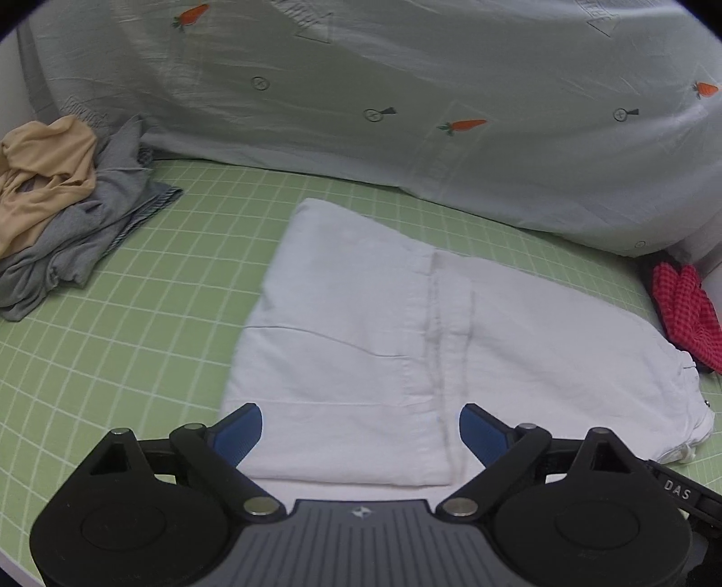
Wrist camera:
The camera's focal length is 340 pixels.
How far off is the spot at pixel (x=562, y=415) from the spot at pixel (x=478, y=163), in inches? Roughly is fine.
16 inches
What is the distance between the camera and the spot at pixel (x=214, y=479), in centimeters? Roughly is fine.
7 centimeters
